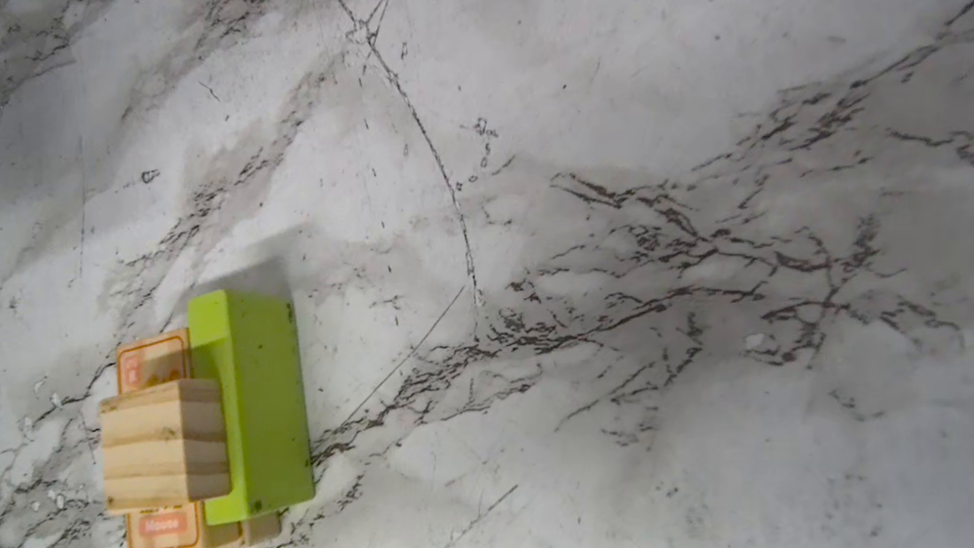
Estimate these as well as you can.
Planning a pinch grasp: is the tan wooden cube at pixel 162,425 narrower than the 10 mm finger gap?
No
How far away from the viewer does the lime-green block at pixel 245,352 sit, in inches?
6.7 in
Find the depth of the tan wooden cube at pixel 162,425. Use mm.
151 mm
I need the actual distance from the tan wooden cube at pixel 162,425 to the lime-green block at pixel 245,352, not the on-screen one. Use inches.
1.1 in
